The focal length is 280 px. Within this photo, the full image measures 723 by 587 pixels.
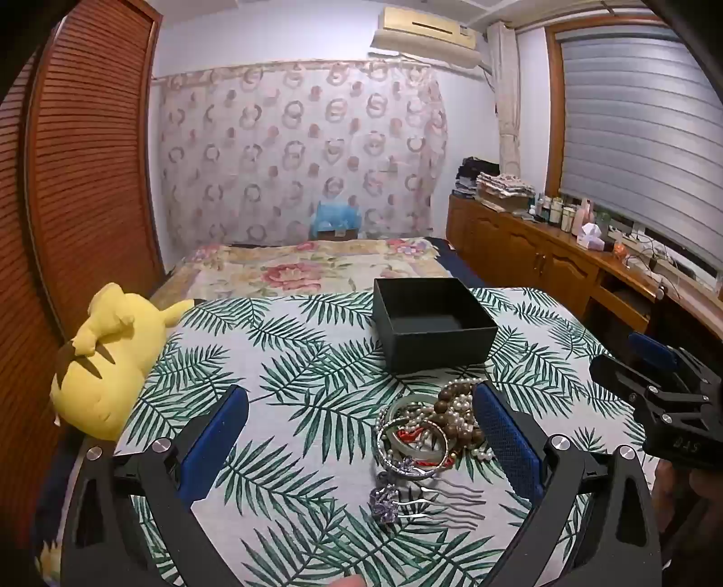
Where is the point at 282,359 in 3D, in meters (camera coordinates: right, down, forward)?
(-0.094, 0.062, 0.320)

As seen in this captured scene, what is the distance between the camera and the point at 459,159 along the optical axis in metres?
2.030

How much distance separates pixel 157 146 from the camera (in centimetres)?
146.5

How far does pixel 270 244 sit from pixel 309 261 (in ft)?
3.144

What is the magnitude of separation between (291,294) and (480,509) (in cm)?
96.4

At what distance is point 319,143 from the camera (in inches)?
71.35

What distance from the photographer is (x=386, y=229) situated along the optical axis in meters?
2.219

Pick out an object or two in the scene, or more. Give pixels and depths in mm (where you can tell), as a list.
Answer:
- empty black box (433, 325)
- floral bedspread (316, 267): 1270 mm
- slatted wooden wardrobe (86, 158)
- yellow plush toy (108, 361)
- silver hair comb (433, 496): 183 mm

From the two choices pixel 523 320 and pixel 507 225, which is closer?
pixel 523 320

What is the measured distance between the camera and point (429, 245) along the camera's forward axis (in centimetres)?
153.1

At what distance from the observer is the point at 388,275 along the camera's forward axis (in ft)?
3.994

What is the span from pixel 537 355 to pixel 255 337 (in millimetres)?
391

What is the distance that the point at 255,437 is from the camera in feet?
0.742

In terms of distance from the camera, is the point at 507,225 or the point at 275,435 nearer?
the point at 275,435

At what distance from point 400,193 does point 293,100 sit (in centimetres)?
114.4

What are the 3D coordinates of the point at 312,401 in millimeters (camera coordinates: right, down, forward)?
(-50, 96, 269)

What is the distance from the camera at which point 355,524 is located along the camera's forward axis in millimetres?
164
